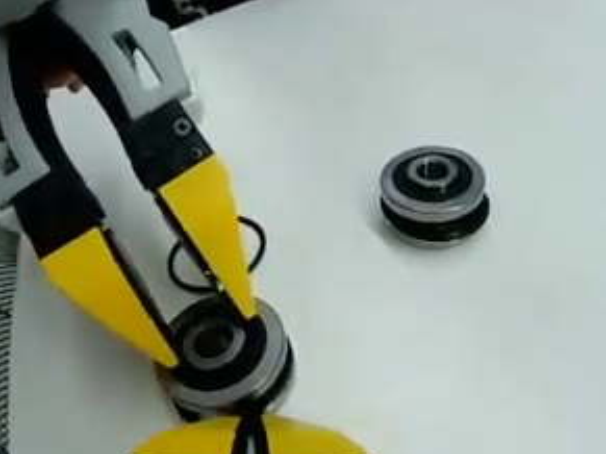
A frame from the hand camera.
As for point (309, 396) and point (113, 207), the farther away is point (113, 207).
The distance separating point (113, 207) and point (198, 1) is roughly 351.9cm.
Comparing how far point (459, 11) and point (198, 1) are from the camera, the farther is point (198, 1).
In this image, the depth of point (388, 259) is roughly 16.3cm.
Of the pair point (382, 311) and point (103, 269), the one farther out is point (382, 311).
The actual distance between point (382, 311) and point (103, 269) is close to 9.0cm.
